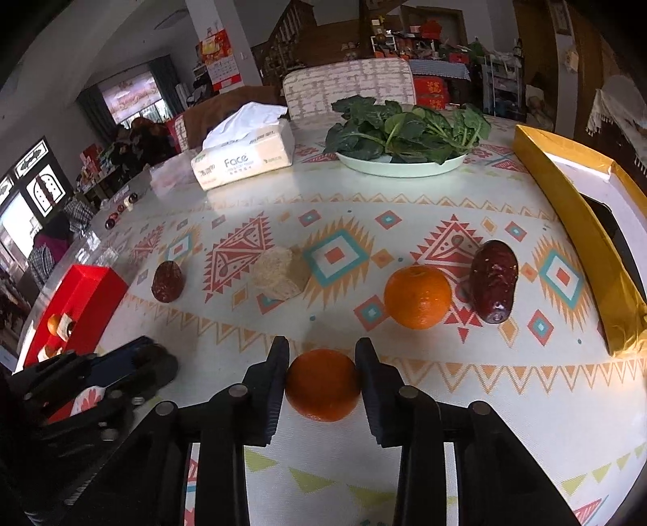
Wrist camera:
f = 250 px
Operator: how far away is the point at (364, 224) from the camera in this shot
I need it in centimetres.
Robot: Roughly 20.1 centimetres
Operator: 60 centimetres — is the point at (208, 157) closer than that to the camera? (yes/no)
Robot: Yes
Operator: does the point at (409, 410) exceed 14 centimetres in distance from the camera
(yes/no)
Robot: No
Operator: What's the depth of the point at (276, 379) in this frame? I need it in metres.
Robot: Roughly 0.091 metres
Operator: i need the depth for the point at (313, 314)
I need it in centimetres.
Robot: Roughly 15.7 centimetres
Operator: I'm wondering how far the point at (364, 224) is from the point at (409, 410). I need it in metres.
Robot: Roughly 0.158 metres
